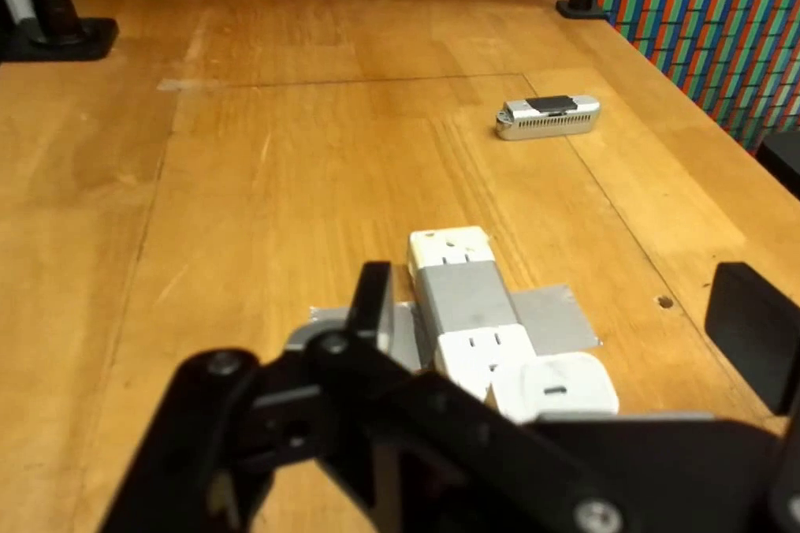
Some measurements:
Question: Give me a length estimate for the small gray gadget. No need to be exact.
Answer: Around 9 cm, longest side.

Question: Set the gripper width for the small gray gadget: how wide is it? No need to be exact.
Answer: roughly 3 cm

